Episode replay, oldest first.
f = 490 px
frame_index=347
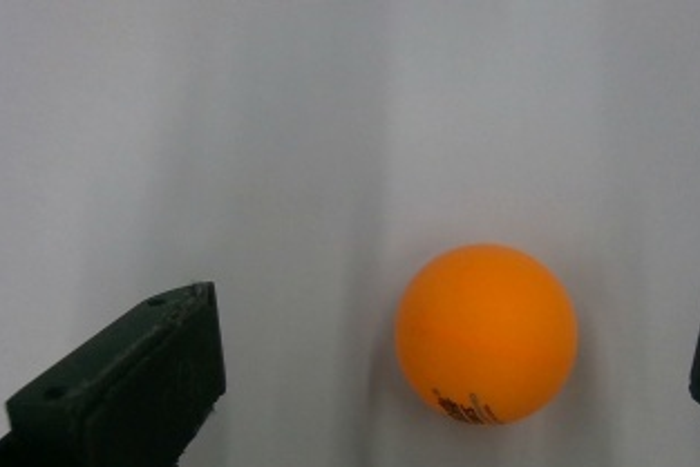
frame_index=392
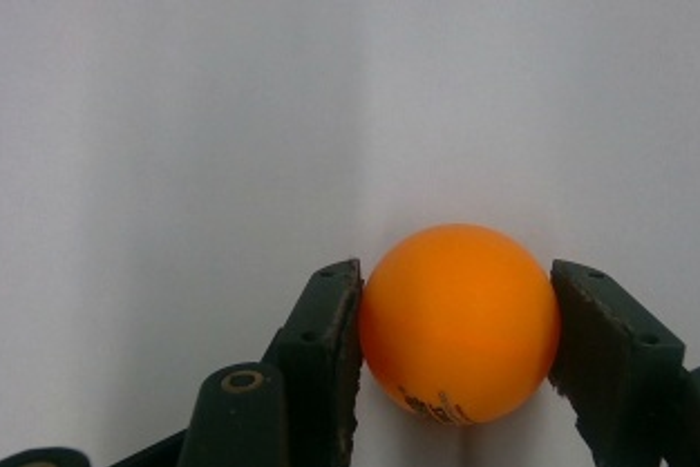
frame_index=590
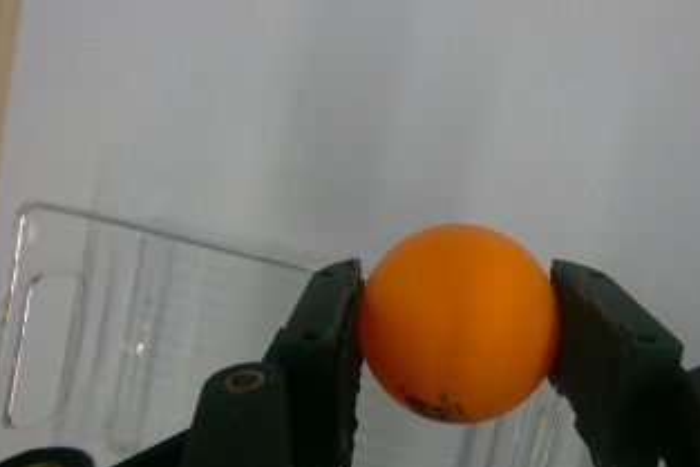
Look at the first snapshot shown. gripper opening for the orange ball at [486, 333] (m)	0.040
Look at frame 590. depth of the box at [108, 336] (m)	0.320
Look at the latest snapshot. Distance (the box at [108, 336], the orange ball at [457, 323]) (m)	0.324
